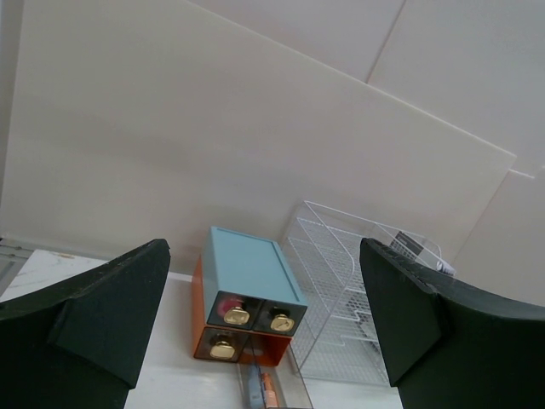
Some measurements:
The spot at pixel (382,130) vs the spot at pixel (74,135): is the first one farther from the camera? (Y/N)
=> Y.
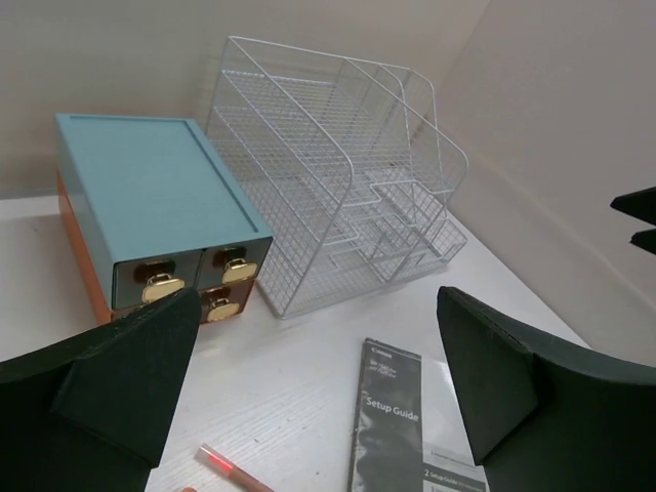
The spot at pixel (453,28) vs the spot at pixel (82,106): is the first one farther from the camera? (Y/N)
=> Y.
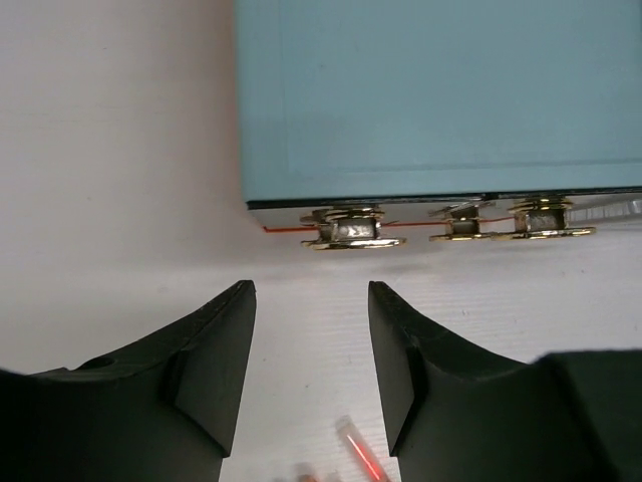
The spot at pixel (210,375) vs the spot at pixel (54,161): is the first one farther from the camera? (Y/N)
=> N.
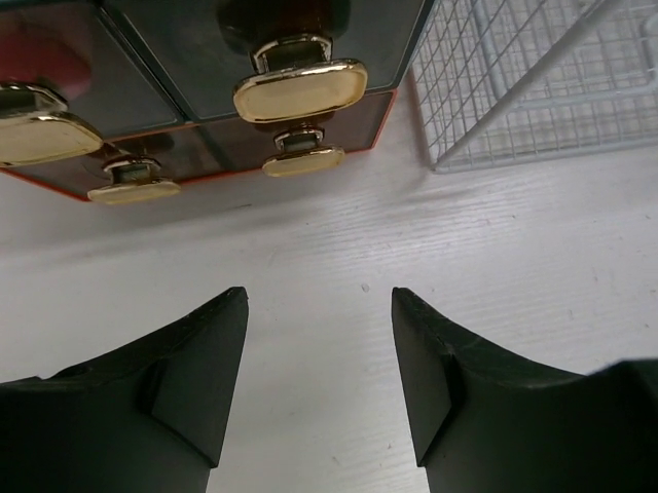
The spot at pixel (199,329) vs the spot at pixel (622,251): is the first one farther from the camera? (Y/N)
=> N.
